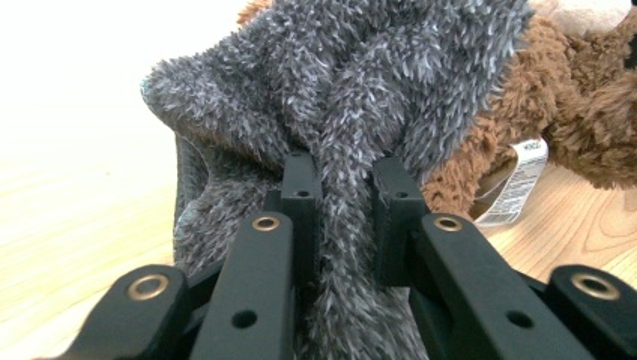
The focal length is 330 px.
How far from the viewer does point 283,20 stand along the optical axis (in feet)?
0.36

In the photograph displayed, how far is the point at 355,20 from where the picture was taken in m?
0.11

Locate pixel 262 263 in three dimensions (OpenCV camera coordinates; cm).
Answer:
(-1.1, 1.6, 6.4)

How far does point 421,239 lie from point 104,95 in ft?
0.93

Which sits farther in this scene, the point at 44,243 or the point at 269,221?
the point at 44,243

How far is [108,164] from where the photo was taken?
0.22m

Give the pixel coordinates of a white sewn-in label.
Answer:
[519,183]

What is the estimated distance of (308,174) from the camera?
3.60 inches

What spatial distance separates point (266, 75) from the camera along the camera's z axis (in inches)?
4.39

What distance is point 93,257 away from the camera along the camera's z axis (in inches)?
7.08

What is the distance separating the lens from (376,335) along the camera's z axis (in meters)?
0.08

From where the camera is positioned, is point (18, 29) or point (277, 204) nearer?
point (277, 204)

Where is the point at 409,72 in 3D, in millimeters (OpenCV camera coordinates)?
(28, -33, 100)

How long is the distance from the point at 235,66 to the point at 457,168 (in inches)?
4.05

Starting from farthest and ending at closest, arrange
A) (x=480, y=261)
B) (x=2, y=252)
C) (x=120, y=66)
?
(x=120, y=66), (x=2, y=252), (x=480, y=261)

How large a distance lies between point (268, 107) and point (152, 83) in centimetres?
4.2

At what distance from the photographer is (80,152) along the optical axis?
0.730 feet
